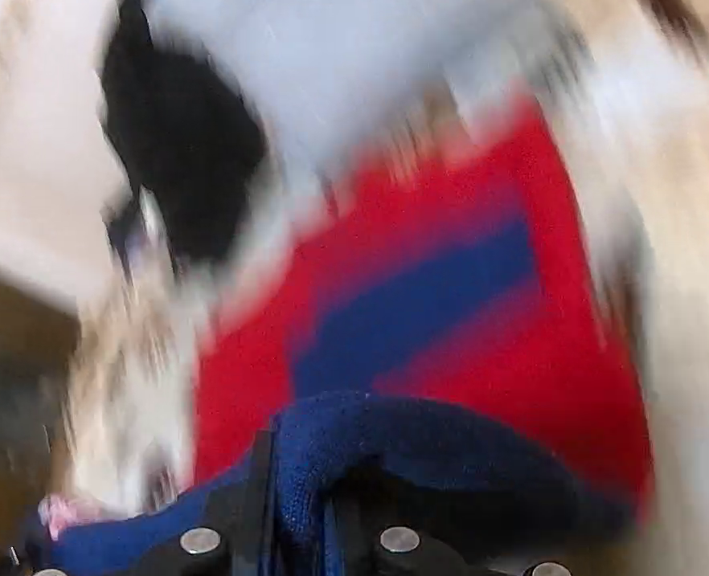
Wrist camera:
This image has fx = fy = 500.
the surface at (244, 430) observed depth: 38.0 centimeters
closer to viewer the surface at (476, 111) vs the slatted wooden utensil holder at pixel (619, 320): Not found
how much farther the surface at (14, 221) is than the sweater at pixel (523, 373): 93.1 centimeters
